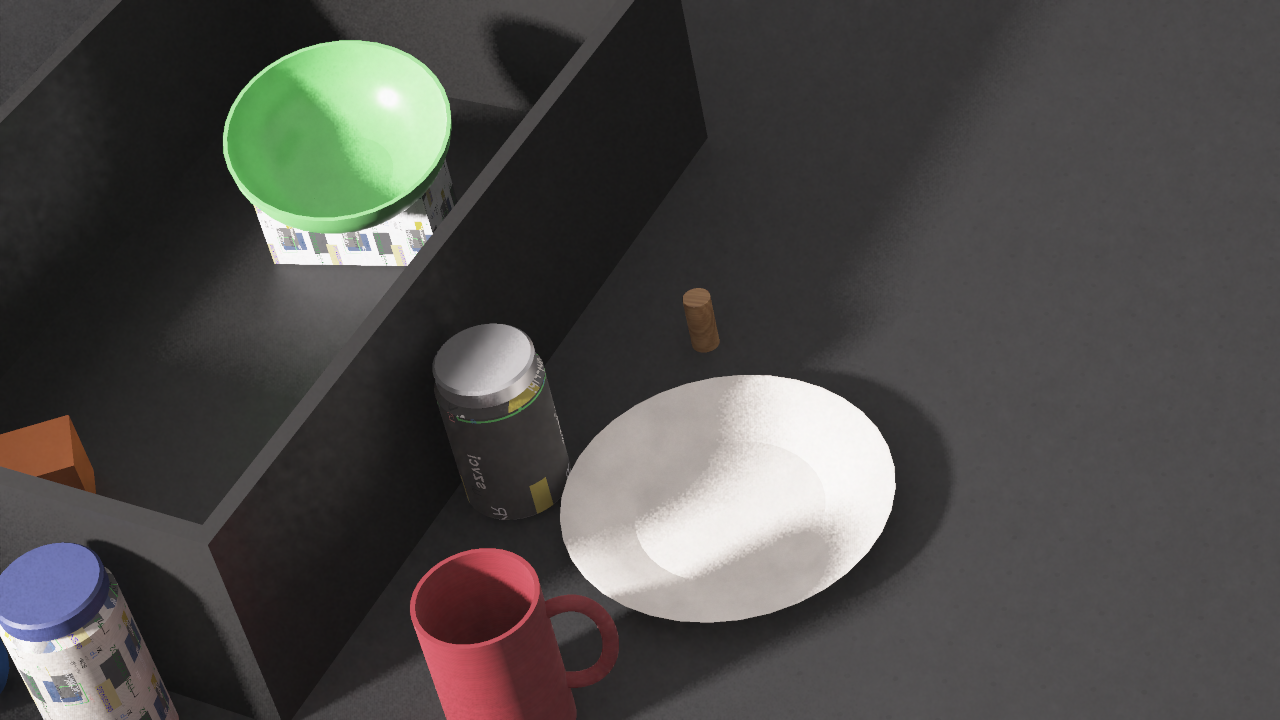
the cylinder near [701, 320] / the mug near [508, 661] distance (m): 0.36
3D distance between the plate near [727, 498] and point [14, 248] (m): 0.57
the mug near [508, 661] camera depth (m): 1.48
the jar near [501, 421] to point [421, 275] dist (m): 0.11
